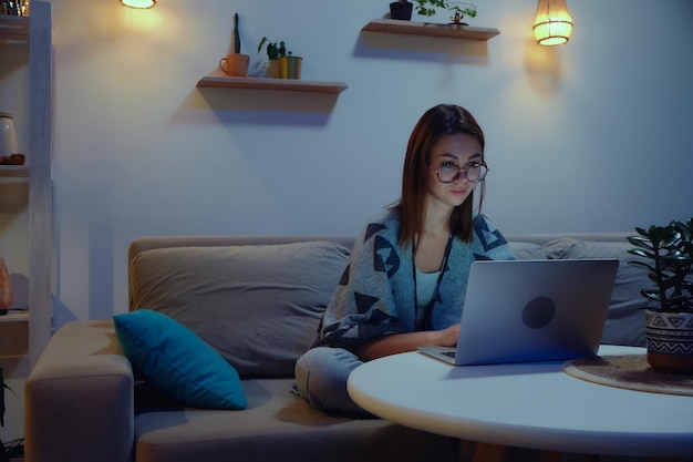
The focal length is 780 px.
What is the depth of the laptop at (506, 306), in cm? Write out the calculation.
Edge pixels: (419, 349), (599, 345)
Physical size ≈ 30.9 cm
Apparent size = √((599 − 419)² + (349 − 345)²) = 180 px
Depth = focal length × physical size ÷ apparent size = 780 × 30.9 ÷ 180 = 133.9 cm
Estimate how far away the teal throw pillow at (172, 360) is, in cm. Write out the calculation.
Edge pixels: (115, 315), (242, 409)
Physical size ≈ 35.2 cm
Apparent size = √((242 − 115)² + (409 − 315)²) = 158 px
Depth = focal length × physical size ÷ apparent size = 780 × 35.2 ÷ 158 = 173.8 cm
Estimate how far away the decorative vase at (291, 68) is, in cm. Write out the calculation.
Edge pixels: (290, 55), (290, 79)
Physical size ≈ 8.4 cm
Apparent size = 79 − 55 = 24 px
Depth = focal length × physical size ÷ apparent size = 780 × 8.4 ÷ 24 = 273.0 cm
